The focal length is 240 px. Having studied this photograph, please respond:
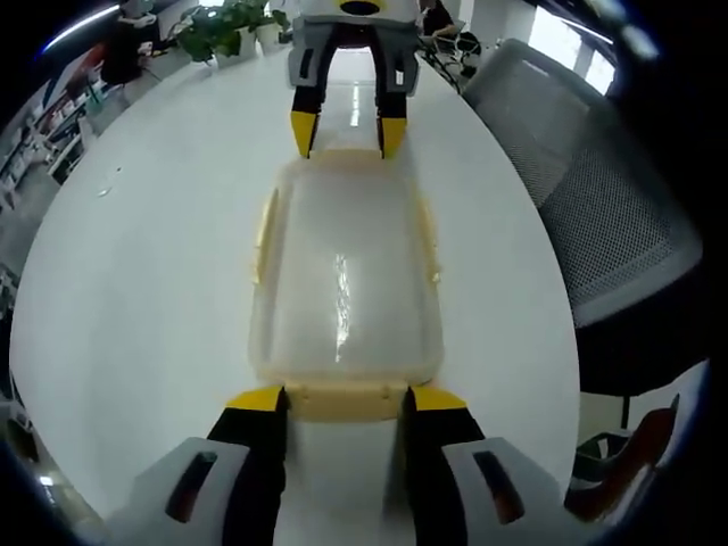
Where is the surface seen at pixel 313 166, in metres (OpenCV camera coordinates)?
(-0.040, -0.100, 0.203)

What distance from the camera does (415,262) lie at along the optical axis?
0.163 m

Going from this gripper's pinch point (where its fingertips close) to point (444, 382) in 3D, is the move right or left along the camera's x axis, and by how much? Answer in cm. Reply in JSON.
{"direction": "right", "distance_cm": 5.5}

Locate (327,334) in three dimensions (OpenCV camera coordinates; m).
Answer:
(-0.018, 0.035, 0.140)

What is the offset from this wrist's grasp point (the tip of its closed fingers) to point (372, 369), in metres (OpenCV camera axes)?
(0.012, 0.004, 0.008)

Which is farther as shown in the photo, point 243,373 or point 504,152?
point 504,152

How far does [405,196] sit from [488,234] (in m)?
0.077

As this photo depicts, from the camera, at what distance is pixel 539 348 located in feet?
0.447

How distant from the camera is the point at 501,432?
112mm

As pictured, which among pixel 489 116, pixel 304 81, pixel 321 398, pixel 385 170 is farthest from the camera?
pixel 489 116

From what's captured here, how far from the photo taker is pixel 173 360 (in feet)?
0.415

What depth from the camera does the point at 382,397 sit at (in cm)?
11.6

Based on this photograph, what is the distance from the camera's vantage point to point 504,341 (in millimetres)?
140

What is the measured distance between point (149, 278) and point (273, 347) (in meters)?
0.137

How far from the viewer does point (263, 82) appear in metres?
0.327

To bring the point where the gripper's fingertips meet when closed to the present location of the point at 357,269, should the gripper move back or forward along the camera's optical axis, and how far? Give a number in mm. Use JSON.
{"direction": "forward", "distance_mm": 35}

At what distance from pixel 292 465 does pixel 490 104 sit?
1.727 feet

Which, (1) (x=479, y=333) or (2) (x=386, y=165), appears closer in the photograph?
(1) (x=479, y=333)

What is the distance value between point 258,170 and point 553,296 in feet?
0.956

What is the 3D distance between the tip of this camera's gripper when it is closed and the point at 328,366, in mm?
16

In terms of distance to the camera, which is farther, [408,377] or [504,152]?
[504,152]

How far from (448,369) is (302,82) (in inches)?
9.08

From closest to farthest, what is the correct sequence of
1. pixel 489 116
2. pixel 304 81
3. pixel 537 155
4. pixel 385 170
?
pixel 304 81 → pixel 385 170 → pixel 537 155 → pixel 489 116

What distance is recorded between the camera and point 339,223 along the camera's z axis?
0.175m

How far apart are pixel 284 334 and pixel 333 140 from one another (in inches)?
7.72

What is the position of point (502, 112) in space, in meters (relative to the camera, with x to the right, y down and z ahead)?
(0.241, -0.271, 0.275)

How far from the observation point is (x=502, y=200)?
0.644ft
